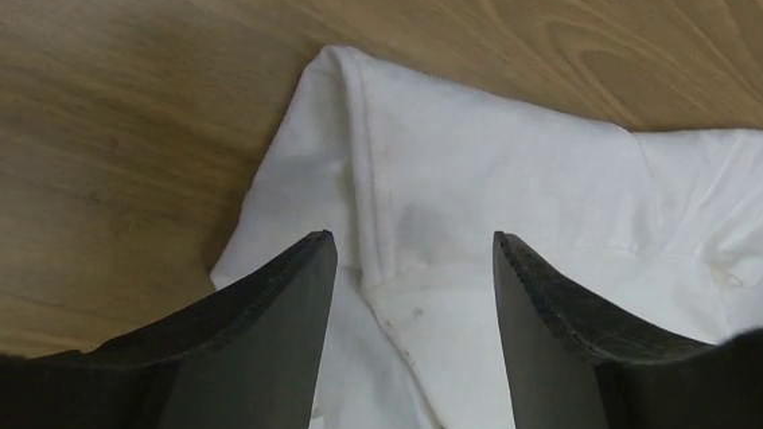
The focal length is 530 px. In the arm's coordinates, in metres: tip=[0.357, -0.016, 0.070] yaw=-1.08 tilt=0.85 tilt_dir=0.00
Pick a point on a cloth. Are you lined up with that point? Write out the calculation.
Cloth: at (719, 234)
Where the gripper would land if it went straight down: (356, 210)
Gap right in the picture ≈ 0.220 m
Gap up in the picture ≈ -0.040 m
Picture right, in the arm's axes = (cos(yaw), sin(yaw)) = (cos(-1.08), sin(-1.08)) = (0.471, -0.882)
Picture up, in the arm's axes = (-sin(yaw), cos(yaw)) = (0.882, 0.471)
Move = gap right × picture right + gap up × picture up = 0.220 × (0.471, -0.882) + (-0.040) × (0.882, 0.471) = (0.068, -0.213) m
New position = tip + move = (0.357, -0.016) + (0.068, -0.213) = (0.425, -0.229) m
Length of the move = √(0.068² + (-0.213)²) = 0.224 m
Lined up (within 0.02 m)? 0.224 ≥ 0.02, so no
